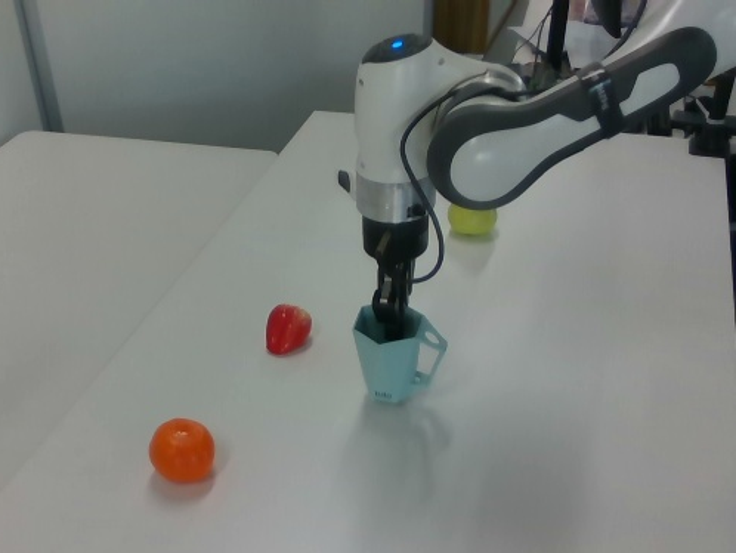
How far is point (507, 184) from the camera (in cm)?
83.2
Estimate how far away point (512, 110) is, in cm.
81.5
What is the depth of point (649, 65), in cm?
77.6
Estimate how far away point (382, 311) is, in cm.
103.5
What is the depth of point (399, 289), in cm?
104.0
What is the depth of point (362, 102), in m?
0.909
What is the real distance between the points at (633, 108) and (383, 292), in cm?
32.8
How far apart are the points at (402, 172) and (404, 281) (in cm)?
14.9
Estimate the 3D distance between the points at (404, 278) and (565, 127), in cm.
28.0
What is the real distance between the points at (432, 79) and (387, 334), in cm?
32.2
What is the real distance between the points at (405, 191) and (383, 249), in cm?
7.9
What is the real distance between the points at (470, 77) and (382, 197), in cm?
14.8
